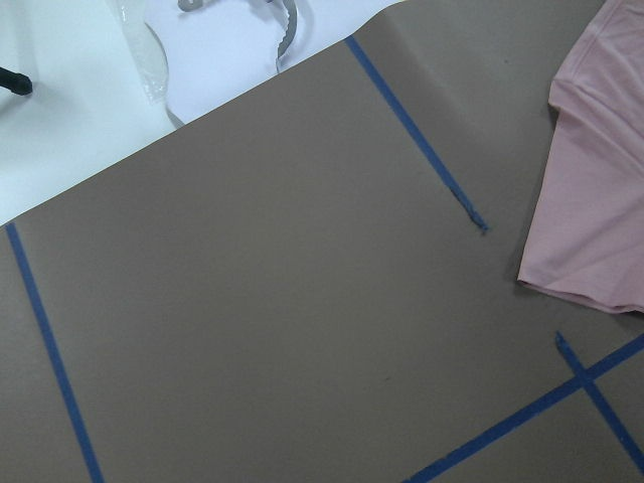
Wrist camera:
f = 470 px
Question: is pixel (184, 362) further away than 26 cm from cam
(yes/no)
Answer: yes

Question: What's the distance between pixel (364, 70) and pixel (184, 362)? No need to be exact.
Answer: around 34 cm

Question: Identify whichever of pixel (364, 70) and pixel (164, 103) lies farther from the camera.
Answer: pixel (164, 103)

